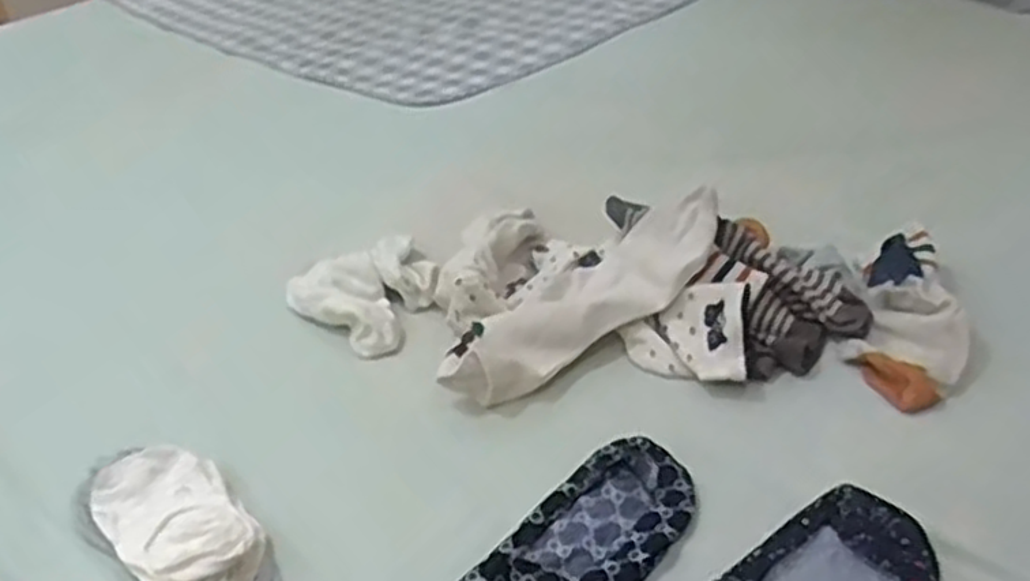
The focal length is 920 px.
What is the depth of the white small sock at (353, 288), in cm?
73.8
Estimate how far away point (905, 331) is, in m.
0.62
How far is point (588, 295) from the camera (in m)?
0.63
